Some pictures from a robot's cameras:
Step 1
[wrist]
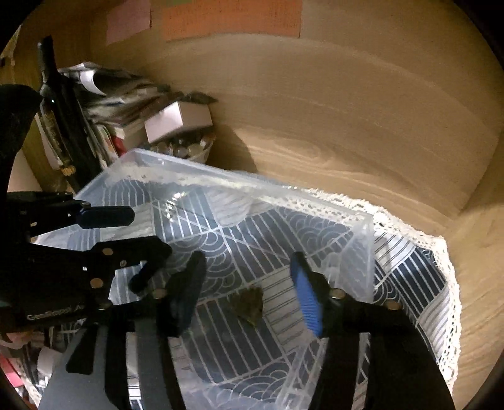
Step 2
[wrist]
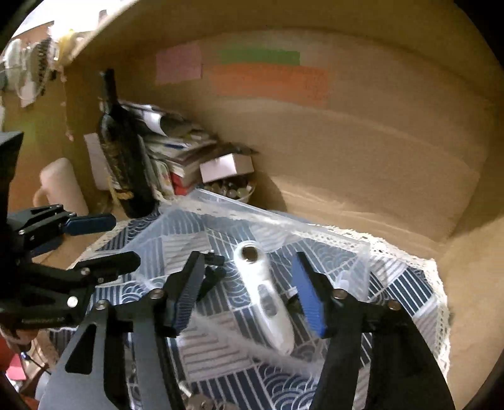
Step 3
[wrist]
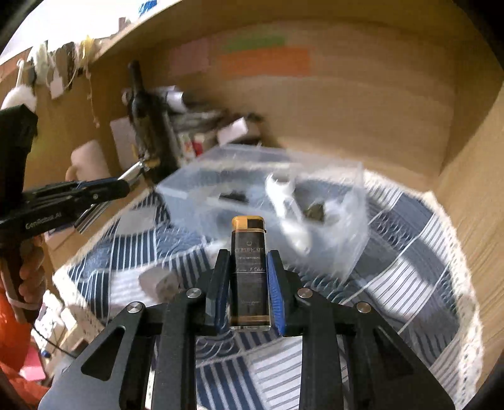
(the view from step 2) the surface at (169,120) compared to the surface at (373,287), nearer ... surface at (373,287)
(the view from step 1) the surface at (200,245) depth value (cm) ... 19.3
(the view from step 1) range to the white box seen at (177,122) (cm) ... 20.9
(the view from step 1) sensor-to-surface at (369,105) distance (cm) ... 16.7
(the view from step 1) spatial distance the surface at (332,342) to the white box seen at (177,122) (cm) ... 24.9
